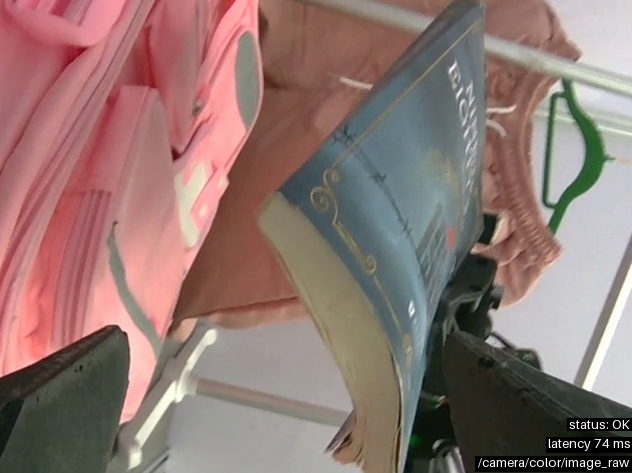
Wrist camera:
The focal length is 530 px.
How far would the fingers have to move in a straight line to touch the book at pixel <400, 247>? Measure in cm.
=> Approx. 5.8 cm
